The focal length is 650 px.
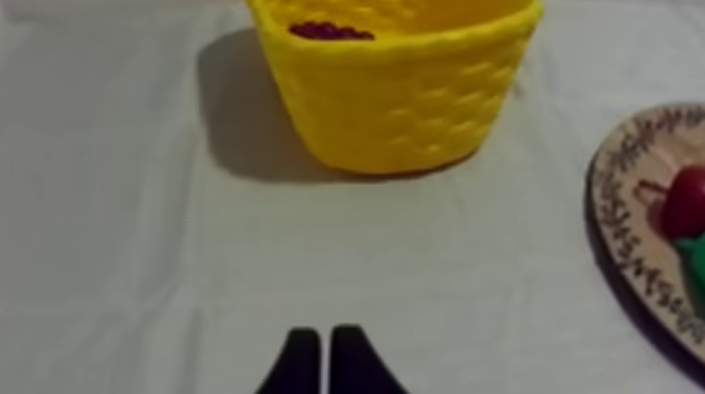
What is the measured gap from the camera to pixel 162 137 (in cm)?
47.8

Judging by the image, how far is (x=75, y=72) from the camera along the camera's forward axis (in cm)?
56.1

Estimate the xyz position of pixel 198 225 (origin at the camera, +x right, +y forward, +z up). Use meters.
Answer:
(-0.098, 0.405, -0.018)

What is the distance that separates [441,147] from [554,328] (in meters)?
0.146

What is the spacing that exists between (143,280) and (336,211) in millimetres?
130

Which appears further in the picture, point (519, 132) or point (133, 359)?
point (519, 132)

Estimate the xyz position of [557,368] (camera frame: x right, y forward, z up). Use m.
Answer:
(0.111, 0.324, -0.090)

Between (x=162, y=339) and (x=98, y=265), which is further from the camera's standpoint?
(x=98, y=265)

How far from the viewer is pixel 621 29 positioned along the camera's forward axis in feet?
2.068

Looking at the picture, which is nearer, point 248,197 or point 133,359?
point 133,359

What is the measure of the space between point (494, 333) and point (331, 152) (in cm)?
16.3

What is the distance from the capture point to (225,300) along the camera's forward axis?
36.0cm

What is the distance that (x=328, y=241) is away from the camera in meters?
0.395

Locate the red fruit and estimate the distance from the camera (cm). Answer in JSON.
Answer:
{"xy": [694, 201], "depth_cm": 37.0}

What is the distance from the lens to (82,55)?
0.583 meters

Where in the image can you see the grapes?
(331, 32)

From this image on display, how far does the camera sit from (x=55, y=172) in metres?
0.449

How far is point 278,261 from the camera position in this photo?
0.383m

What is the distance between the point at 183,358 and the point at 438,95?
21.5 centimetres
